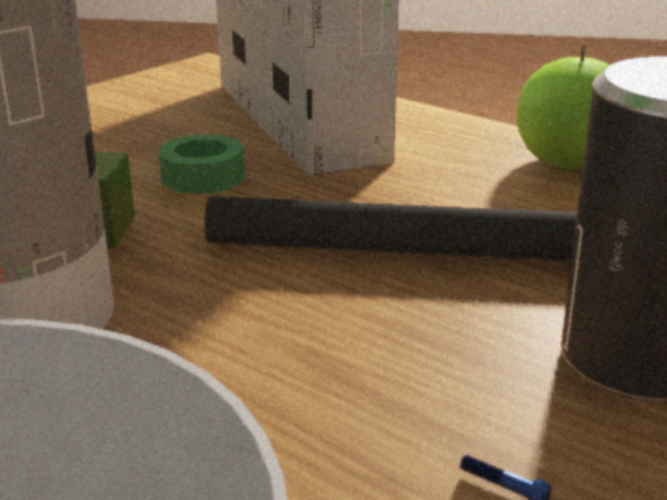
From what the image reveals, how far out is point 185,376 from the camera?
0.261 metres

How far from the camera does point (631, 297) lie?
33.7cm

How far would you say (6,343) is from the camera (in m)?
0.284

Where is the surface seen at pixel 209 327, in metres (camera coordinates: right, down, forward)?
(-0.055, 0.034, 0.409)

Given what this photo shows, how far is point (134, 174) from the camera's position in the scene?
1.870 feet

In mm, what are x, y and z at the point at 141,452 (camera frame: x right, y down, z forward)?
(-57, 61, 275)

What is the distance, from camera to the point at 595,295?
34.9 centimetres

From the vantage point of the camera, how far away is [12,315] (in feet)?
1.215

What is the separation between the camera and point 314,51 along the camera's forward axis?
1.746 ft

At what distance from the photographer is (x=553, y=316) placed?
16.36 inches

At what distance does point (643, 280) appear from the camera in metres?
0.332
